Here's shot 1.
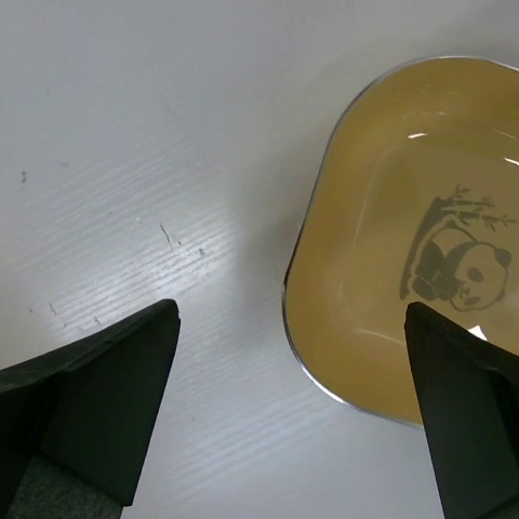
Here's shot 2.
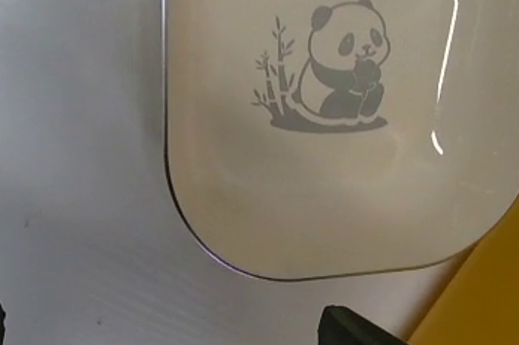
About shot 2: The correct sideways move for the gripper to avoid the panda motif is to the left.
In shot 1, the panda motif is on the right.
